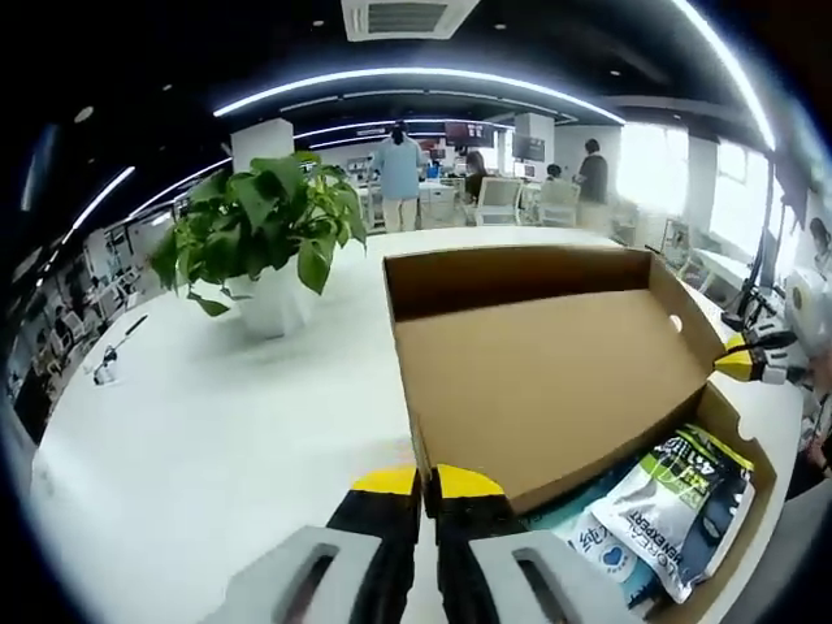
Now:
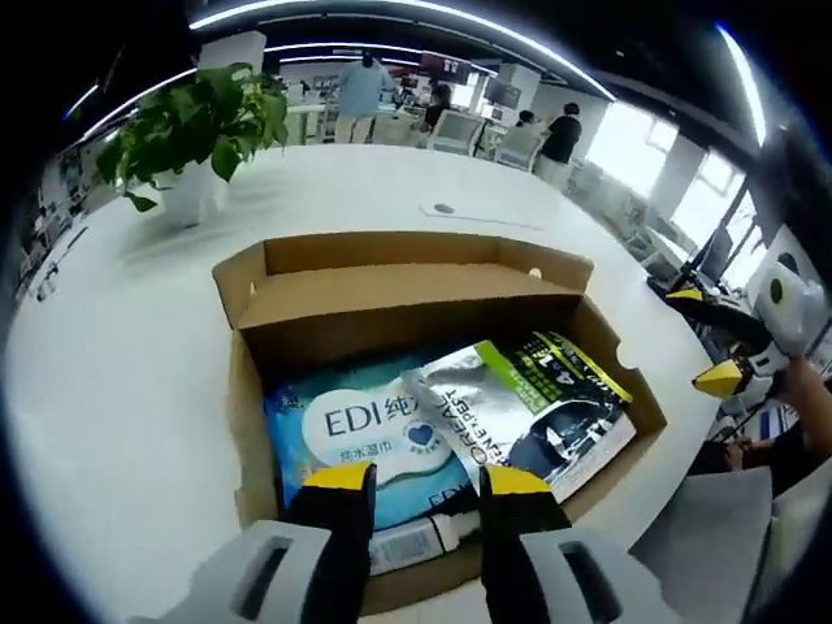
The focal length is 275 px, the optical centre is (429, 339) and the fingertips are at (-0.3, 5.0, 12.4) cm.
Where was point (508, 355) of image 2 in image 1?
[666, 463]
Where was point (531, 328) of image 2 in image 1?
[673, 427]
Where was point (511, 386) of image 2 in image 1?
[675, 493]
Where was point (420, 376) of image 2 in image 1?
[605, 506]
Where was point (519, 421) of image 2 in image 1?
[685, 521]
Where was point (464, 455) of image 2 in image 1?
[651, 560]
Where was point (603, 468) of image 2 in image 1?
[738, 534]
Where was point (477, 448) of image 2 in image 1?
[660, 554]
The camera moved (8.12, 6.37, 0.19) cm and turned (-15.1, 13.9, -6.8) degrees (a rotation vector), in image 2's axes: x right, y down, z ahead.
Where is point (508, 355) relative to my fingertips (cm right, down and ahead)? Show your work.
In image 1: (666, 463)
Lens distortion: too large to triangulate
Estimated depth ≈ 21.0 cm
Right of the camera ≈ 6.3 cm
Down from the camera ≈ 1.3 cm
Offset = (right, down, depth) − fingertips = (6.3, 1.3, 21.0) − (-0.3, 5.0, 12.4) = (6.6, -3.7, 8.6) cm
Between the fingers? no
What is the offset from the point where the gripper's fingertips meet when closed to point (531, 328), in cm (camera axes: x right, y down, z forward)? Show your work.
In image 1: (673, 427)
Lens distortion: too large to triangulate
Estimated depth ≈ 24.1 cm
Right of the camera ≈ 9.4 cm
Down from the camera ≈ -1.0 cm
Offset = (right, down, depth) − fingertips = (9.4, -1.0, 24.1) − (-0.3, 5.0, 12.4) = (9.7, -6.0, 11.7) cm
Between the fingers? no
